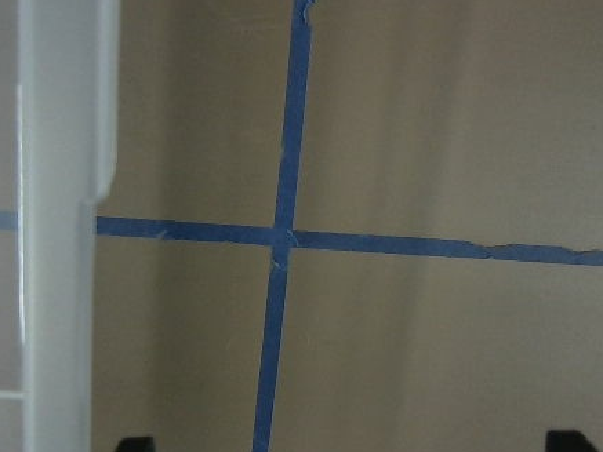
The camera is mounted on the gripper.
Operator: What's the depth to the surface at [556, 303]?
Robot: about 370 mm
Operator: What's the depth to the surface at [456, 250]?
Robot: about 352 mm
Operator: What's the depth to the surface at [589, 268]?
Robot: about 364 mm
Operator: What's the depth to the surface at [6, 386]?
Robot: about 351 mm
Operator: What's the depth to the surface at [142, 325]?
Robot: about 347 mm
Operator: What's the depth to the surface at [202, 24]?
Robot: about 301 mm
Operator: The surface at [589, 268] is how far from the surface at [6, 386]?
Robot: about 331 mm
